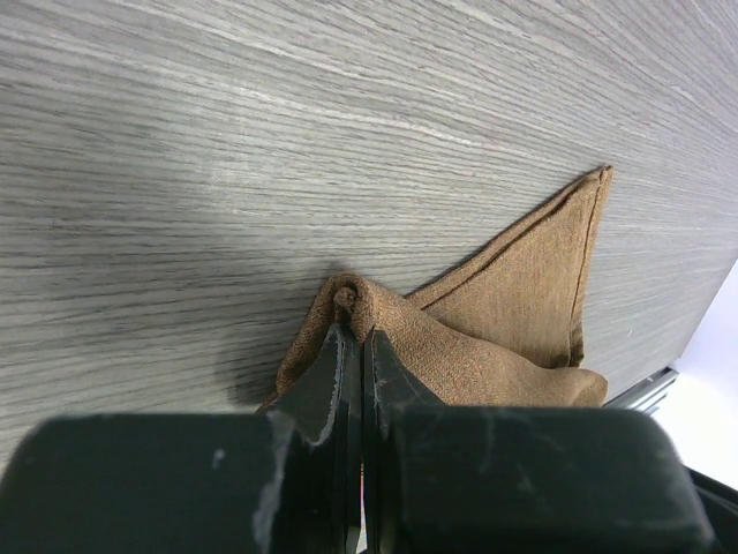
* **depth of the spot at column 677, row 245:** 0.404 metres
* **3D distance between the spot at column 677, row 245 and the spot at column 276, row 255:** 0.411 metres
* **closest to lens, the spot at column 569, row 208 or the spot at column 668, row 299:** the spot at column 569, row 208
